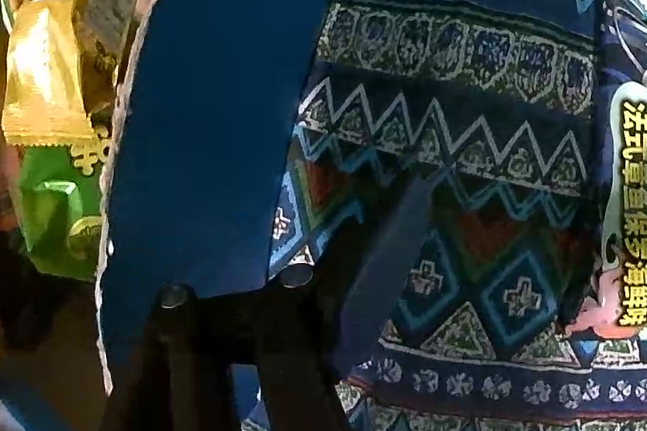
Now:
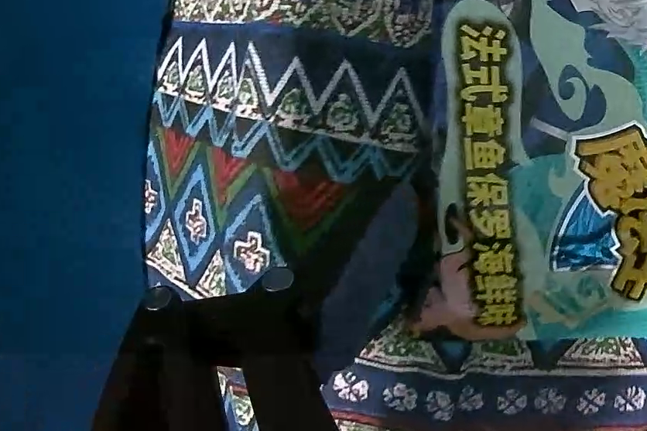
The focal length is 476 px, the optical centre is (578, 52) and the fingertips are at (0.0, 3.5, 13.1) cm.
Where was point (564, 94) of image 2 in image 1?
out of view
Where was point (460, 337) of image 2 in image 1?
[599, 337]
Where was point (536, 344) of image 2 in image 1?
[645, 343]
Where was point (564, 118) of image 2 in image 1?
out of view
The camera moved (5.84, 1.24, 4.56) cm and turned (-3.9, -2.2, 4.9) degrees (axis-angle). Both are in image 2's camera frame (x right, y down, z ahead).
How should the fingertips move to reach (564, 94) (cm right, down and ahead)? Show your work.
In image 1: out of view, so can't triangulate
Depth ≈ 13.2 cm
Right of the camera = (x − centre x) × depth / focal length = (564 − 578) × 13.2 / 476 = -0.4 cm
Down from the camera = (y − centre y) × depth / focal length = (94 − 52) × 13.2 / 476 = 1.2 cm
Offset = (right, down, depth) − fingertips = (-0.4, 1.2, 13.2) − (0.0, 3.5, 13.1) = (-0.4, -2.3, 0.1) cm
Is that point where the fingertips would close? no
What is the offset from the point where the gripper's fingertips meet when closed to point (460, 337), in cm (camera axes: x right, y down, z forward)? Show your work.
In image 1: (599, 337)
Lens distortion: too large to triangulate
Depth ≈ 11.6 cm
Right of the camera ≈ -3.4 cm
Down from the camera ≈ 8.2 cm
Offset = (right, down, depth) − fingertips = (-3.4, 8.2, 11.6) − (0.0, 3.5, 13.1) = (-3.4, 4.7, -1.5) cm
Is that point where the fingertips would close? no
